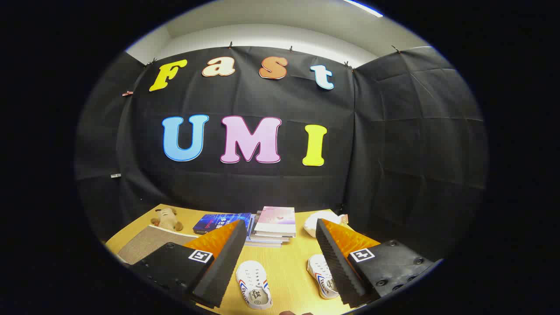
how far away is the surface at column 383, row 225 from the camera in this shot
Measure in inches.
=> 29.2
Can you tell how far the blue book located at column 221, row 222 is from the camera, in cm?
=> 56.4
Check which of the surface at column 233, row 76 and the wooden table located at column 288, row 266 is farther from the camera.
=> surface at column 233, row 76
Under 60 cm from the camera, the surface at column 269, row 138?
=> nope
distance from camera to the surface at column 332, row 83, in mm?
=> 918
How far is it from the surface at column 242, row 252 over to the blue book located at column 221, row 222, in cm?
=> 20.0
